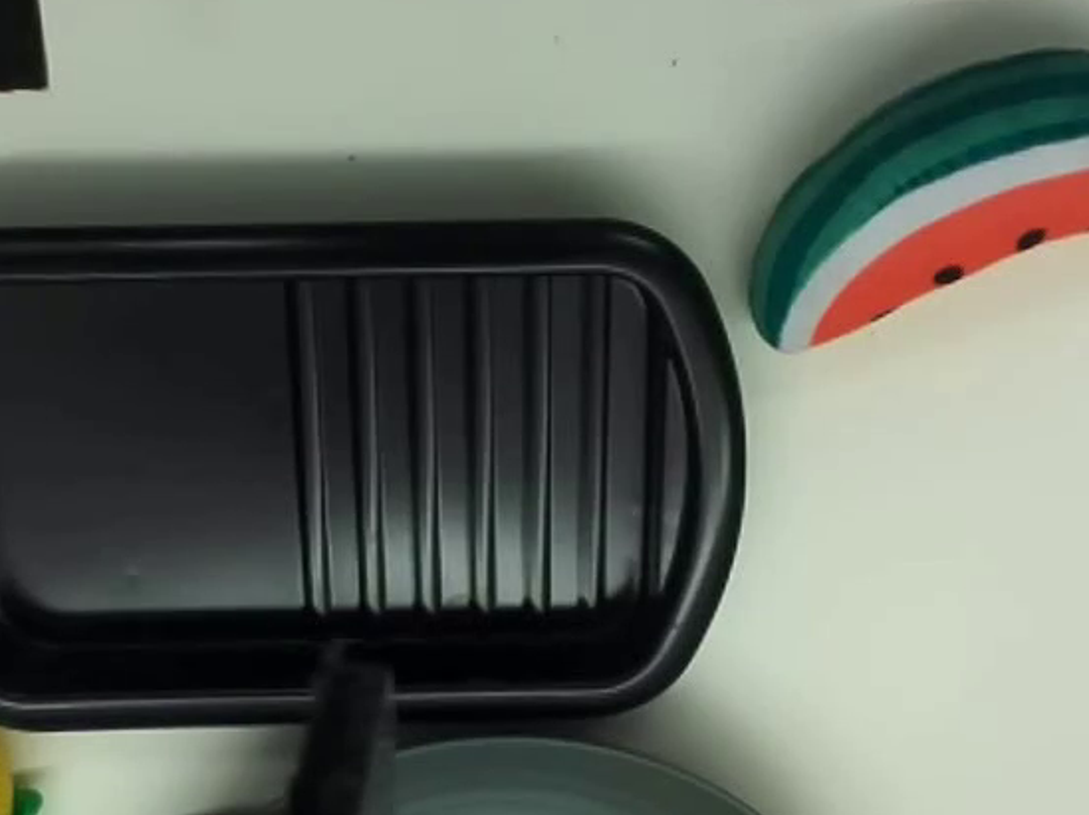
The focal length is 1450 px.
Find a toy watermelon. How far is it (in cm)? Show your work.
Position in the image: (1058, 143)
Edge pixels: (938, 80), (1002, 255)
Size in pixels = √((1002 - 938)² + (255 - 80)²) = 186 px
True size ≈ 5.1 cm
Distance from the camera = focal length × true size / size in pixels = 1450 × 5.1 / 186 = 39.8 cm
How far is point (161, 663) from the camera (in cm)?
45.9
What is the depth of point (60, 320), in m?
0.426
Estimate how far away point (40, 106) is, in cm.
40.8
